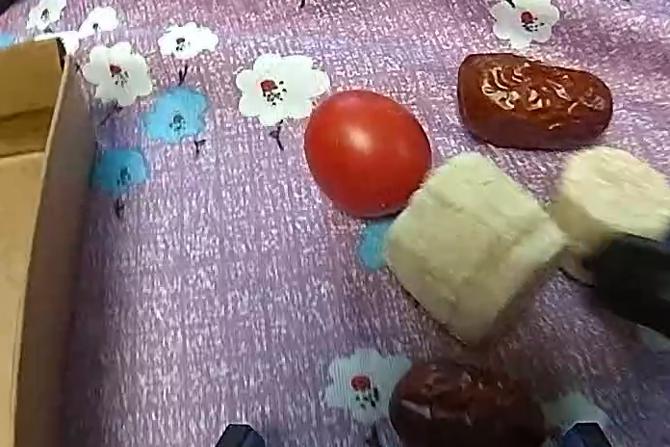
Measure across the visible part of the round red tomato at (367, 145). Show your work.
Real size ≈ 2.9 cm
Edge pixels: (330, 200), (398, 103)
Size in pixels = √((398 − 330)² + (200 − 103)²) = 118 px
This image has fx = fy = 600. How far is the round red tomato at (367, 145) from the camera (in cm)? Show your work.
Depth = focal length × real size ÷ size in pixels = 600 × 2.9 ÷ 118 = 14.7 cm
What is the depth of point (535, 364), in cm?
13.6
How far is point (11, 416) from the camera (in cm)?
8.8
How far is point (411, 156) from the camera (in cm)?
13.8
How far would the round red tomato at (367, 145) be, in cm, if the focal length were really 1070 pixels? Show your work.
Depth = focal length × real size ÷ size in pixels = 1070 × 2.9 ÷ 118 = 26.3 cm
